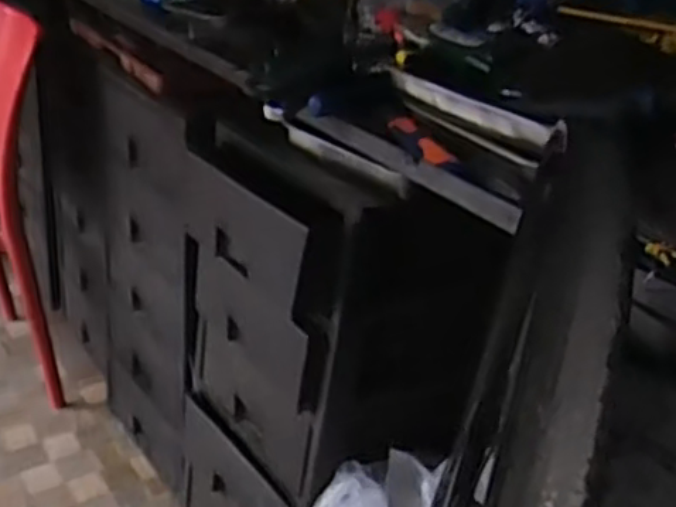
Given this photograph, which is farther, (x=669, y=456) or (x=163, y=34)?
(x=163, y=34)

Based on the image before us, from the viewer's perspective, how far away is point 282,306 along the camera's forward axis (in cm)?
111.4

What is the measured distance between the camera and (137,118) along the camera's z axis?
1.40 meters

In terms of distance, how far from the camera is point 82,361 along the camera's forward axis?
6.890 feet

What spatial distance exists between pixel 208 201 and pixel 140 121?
284 mm

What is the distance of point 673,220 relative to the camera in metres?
0.70

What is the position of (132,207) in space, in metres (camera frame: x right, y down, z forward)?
(-0.372, -0.083, 1.532)

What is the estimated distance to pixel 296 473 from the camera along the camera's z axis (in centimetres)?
123.1

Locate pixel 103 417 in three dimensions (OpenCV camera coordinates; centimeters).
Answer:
(-49.7, 34.3, 182.2)

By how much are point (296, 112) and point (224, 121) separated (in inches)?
12.50

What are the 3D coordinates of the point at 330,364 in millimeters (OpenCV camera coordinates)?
(-12, 144, 1141)

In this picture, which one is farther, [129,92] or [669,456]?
[129,92]

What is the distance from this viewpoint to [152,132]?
1.35 meters

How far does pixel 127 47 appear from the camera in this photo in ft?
4.93

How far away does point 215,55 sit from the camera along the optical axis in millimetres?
1149

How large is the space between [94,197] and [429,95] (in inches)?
41.42

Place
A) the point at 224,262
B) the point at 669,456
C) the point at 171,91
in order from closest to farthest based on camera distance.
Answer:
the point at 669,456, the point at 224,262, the point at 171,91

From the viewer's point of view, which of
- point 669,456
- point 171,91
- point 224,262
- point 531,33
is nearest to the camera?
point 669,456

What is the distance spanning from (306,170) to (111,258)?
668 mm

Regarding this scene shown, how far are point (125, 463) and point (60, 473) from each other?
0.409 ft

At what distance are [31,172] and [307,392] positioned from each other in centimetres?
120.5

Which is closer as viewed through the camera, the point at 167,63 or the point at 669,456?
the point at 669,456

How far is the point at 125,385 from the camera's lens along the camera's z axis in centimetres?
176.0
